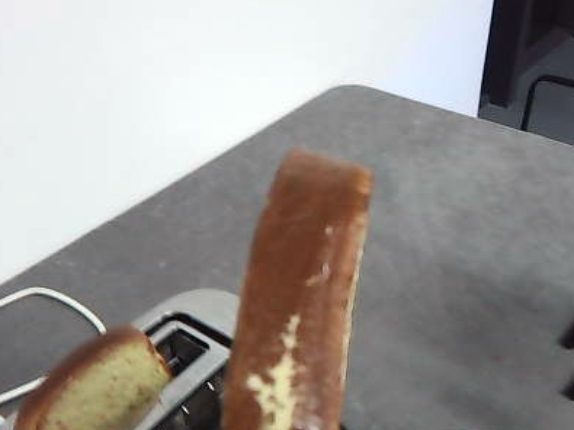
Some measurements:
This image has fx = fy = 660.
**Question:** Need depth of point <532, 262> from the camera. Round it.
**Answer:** 82 cm

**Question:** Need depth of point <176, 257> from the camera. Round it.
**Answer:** 86 cm

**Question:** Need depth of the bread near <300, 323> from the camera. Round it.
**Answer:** 8 cm

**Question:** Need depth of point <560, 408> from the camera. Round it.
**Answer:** 64 cm

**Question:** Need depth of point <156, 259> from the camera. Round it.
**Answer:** 86 cm

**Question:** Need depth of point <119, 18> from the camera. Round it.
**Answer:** 83 cm

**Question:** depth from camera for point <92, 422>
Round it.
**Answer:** 41 cm

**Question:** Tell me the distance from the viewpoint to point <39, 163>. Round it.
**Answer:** 81 cm

